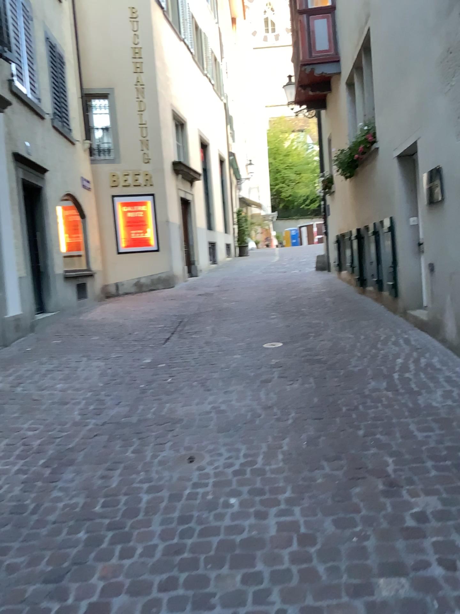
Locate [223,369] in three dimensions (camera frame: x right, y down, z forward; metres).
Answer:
(-0.06, 0.64, 4.75)

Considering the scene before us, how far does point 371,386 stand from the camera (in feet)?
12.7

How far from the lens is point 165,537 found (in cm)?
219

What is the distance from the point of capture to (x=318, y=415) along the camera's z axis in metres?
3.42

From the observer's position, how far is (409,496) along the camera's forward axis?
7.62 ft

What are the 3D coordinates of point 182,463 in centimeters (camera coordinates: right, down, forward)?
(-27, 93, 290)

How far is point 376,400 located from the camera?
11.7 feet

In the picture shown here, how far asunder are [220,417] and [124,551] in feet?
4.93

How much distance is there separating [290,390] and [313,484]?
1.48 metres

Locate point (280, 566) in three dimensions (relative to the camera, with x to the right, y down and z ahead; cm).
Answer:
(19, 101, 193)

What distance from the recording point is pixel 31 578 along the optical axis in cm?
204

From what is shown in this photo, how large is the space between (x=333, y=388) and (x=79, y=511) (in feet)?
6.94

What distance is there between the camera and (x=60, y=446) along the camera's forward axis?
3.28 meters

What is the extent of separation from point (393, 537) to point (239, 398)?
6.52ft

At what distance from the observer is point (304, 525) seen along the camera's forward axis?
217 cm

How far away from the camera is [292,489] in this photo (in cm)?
248

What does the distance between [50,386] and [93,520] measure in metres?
2.31
